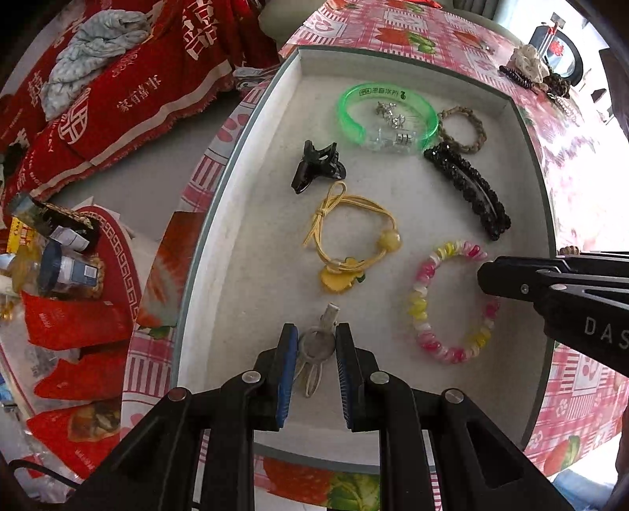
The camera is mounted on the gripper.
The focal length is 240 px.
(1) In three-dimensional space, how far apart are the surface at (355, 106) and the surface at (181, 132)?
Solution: 1.054 m
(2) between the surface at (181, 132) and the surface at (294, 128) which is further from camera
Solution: The surface at (181, 132)
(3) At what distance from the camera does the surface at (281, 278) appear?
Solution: 0.138 m
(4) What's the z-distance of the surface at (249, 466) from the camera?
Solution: 0.042 m
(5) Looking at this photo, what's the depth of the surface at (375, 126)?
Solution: 0.161 m
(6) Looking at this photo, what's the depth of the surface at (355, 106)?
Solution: 0.168 m
